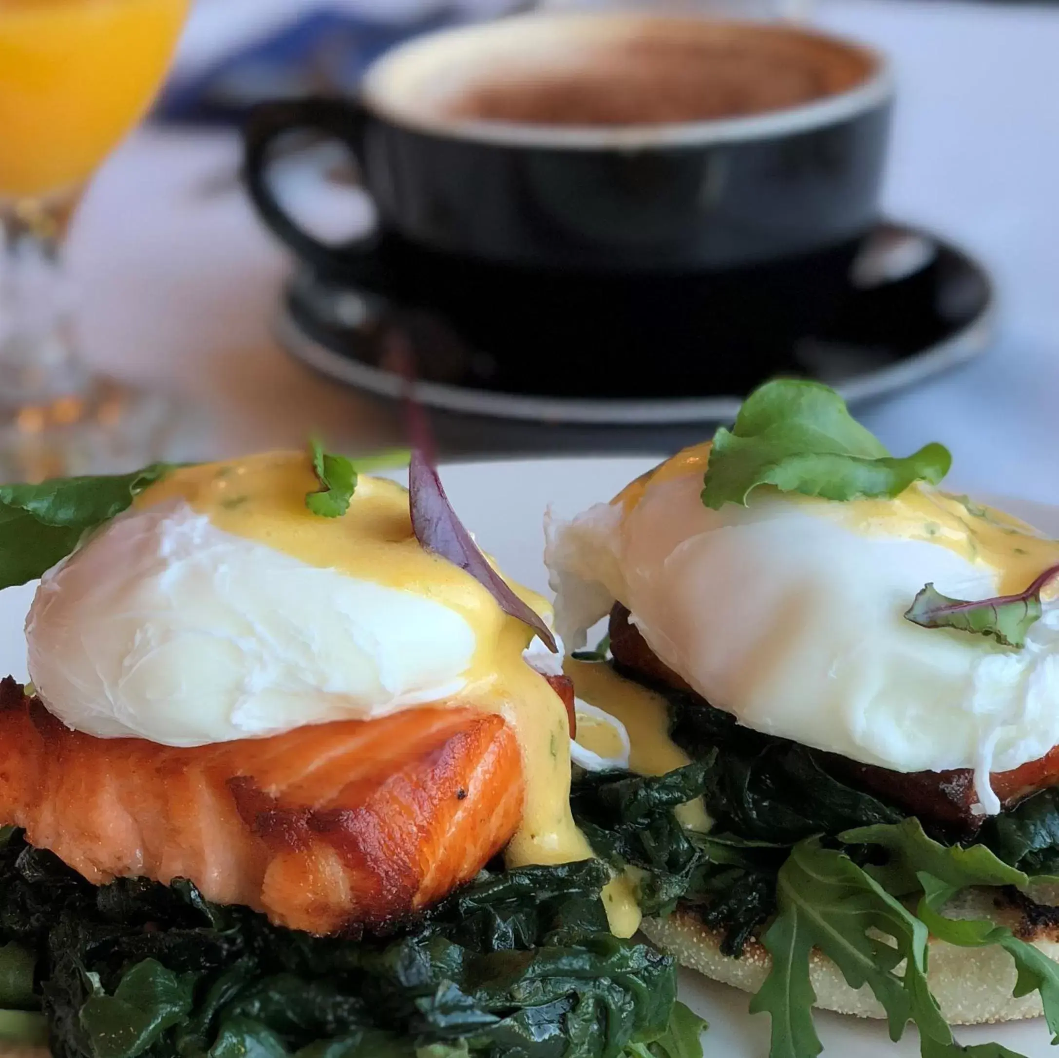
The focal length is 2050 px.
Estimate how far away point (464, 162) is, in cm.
40.9
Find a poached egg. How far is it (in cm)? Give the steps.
Location: (288, 626)
Edge pixels: (51, 571), (559, 698)
Span in the image = √((559 − 51)² + (698 − 571)²) = 524 px
Physical span ≈ 7.4 cm
Distance from the camera = focal length × physical span ÷ span in the image = 2050 × 7.4 ÷ 524 = 29.0 cm
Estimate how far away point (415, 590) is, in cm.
29.2
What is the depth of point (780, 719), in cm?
30.2
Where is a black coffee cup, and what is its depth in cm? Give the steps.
Location: (605, 194)
Edge pixels: (250, 188), (875, 194)
Span in the image = √((875 − 250)² + (194 − 188)²) = 625 px
Physical span ≈ 12.8 cm
Distance from the camera = focal length × physical span ÷ span in the image = 2050 × 12.8 ÷ 625 = 42.0 cm
